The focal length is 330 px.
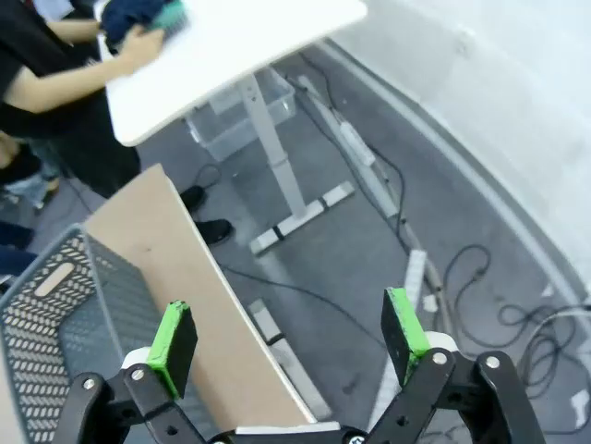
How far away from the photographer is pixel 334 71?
176.3 cm

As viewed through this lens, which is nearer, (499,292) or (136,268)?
(136,268)

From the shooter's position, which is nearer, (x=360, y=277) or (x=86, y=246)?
(x=86, y=246)

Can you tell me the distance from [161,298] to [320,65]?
1775 millimetres

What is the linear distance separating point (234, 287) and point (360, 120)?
99.1 cm

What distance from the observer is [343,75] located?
1739mm

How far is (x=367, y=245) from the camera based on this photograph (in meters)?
1.33

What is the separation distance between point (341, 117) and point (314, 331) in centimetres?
103.9

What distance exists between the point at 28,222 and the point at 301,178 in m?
2.03

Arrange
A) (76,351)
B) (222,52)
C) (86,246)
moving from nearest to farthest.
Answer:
(86,246) → (76,351) → (222,52)

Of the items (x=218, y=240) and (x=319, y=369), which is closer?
(x=319, y=369)

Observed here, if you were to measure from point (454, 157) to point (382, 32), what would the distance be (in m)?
0.66

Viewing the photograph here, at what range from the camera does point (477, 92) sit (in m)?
1.03

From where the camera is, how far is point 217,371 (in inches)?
14.39

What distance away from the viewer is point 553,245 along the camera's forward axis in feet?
3.48

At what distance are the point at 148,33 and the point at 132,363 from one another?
83.2 centimetres

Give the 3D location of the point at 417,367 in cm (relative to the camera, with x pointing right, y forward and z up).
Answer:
(3.4, 8.5, -3.8)

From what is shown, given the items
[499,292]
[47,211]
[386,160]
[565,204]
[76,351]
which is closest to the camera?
[76,351]

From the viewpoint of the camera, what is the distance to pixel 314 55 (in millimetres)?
1858

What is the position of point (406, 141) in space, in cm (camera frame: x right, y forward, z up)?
(51.8, 147.9, 41.5)

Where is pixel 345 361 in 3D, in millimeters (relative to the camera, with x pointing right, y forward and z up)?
(184, 1168, -477)

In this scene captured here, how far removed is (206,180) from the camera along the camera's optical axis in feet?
5.37

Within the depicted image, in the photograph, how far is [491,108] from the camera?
1023 millimetres
